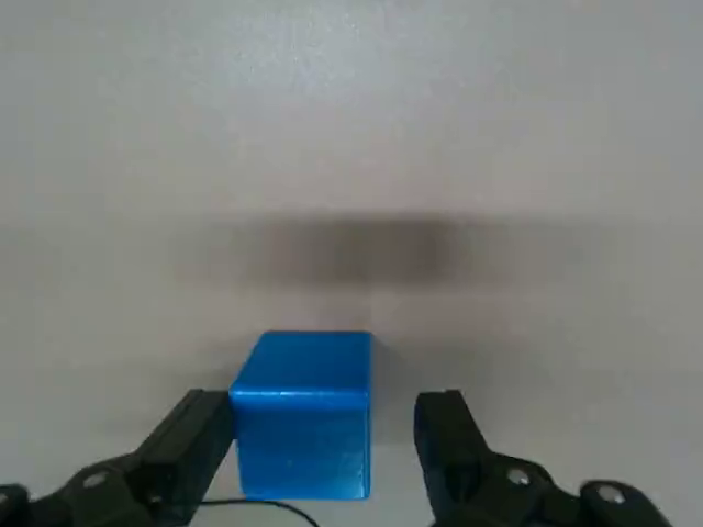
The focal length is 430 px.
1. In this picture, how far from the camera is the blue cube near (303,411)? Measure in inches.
Maybe 5.8 inches.
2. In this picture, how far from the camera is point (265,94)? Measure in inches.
Maybe 6.4 inches.
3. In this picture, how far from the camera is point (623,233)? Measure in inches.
Maybe 6.9 inches.
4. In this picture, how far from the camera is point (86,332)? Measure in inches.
Maybe 7.7 inches.
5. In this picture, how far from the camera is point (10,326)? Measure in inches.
Maybe 7.7 inches.
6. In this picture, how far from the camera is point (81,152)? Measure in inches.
Maybe 6.8 inches.
